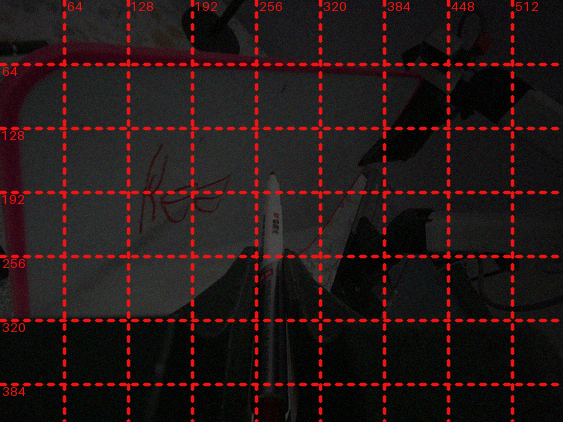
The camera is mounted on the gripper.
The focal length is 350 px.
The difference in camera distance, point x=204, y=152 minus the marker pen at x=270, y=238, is 42 mm.
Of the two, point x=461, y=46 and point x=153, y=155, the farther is point x=461, y=46.
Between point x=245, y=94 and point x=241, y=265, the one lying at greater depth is point x=245, y=94.
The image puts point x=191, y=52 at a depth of 140 mm.
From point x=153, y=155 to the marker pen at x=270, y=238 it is 67 mm.
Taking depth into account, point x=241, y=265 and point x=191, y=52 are 90 mm apart.
